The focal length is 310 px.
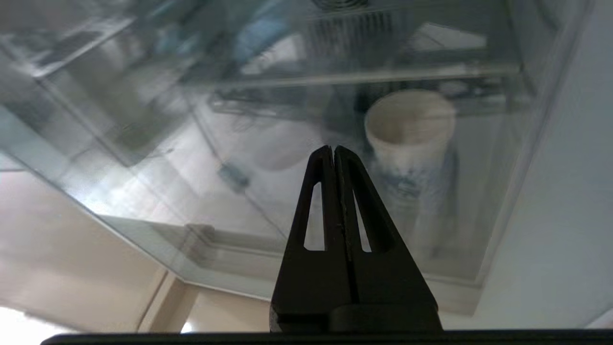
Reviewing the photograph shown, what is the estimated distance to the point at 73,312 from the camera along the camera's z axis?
1.408ft

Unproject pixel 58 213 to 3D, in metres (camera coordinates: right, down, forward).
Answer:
(-0.478, 0.081, 0.589)

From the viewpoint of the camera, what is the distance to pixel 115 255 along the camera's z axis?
1.569 ft

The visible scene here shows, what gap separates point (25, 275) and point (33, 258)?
3.1cm

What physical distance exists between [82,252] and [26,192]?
1.021 feet

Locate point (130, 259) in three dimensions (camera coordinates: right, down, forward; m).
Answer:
(-0.267, 0.132, 0.463)

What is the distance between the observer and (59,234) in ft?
1.80

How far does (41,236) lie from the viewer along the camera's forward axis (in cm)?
56.0

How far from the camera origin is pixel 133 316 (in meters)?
0.40

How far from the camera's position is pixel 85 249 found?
50.5 centimetres

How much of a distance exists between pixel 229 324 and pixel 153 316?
0.09 m

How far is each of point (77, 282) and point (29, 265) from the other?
132mm

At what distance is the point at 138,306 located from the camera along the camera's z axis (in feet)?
1.33

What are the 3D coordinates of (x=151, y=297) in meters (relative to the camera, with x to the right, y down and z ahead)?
(-0.192, 0.154, 0.378)

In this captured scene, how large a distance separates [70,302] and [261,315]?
302mm

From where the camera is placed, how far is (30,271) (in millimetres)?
507

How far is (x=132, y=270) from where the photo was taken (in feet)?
1.48
